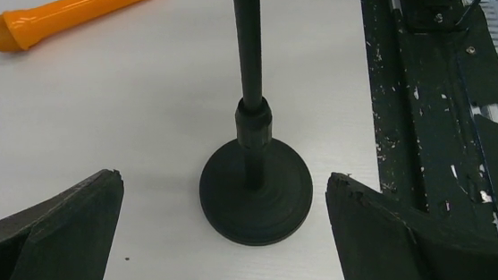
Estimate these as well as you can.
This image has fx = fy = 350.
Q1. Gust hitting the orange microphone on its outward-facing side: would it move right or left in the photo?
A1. right

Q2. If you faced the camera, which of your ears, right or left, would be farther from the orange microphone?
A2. left

